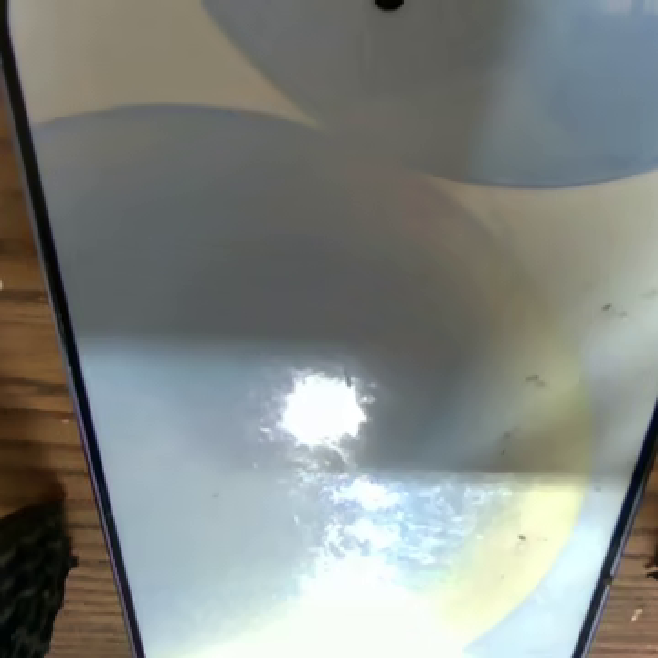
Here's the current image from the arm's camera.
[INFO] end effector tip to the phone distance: 5.6 centimetres
